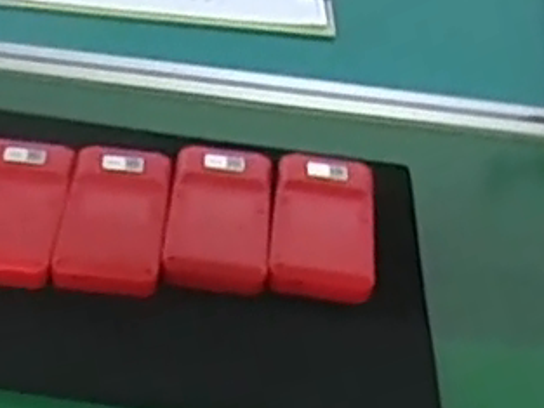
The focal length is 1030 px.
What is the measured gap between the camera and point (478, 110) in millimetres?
804

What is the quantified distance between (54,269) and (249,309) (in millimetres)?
144

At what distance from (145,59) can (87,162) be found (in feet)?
0.692

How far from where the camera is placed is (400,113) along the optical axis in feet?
2.589

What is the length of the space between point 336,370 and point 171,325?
0.111 m

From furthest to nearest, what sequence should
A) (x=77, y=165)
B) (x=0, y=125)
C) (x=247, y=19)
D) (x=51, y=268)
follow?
(x=247, y=19)
(x=0, y=125)
(x=77, y=165)
(x=51, y=268)

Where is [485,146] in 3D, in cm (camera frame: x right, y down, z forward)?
(15.2, -4.1, 75.6)

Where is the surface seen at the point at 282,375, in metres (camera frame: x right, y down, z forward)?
(0.007, 0.111, 0.666)

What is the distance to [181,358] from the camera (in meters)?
0.650

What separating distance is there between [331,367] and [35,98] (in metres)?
0.298

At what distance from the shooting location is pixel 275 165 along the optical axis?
2.191 ft

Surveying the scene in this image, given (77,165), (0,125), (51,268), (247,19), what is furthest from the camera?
(247,19)

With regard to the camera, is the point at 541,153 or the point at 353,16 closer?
the point at 541,153

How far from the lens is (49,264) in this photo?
22.31 inches

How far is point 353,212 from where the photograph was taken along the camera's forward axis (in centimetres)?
64.3

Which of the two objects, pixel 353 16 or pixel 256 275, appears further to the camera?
pixel 353 16

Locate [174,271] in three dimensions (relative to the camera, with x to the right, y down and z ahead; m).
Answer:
(-0.055, 0.039, 0.586)

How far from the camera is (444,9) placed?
94.7 centimetres

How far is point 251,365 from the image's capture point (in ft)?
2.170

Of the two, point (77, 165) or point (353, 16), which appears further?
point (353, 16)

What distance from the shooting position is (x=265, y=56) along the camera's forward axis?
2.803 feet

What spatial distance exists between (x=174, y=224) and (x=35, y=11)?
30.8 cm

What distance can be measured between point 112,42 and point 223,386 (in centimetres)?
32.0
